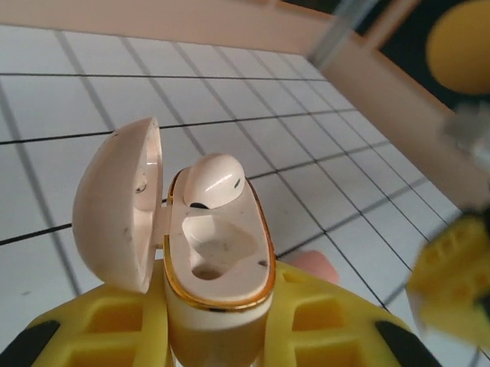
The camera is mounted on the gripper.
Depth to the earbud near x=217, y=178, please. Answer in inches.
Depth: 3.4 inches.
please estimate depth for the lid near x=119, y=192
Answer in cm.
Close to 6.2 centimeters.
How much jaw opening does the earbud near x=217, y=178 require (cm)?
roughly 1.5 centimeters
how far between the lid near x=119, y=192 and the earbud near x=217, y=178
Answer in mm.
Straight line: 30 millimeters.
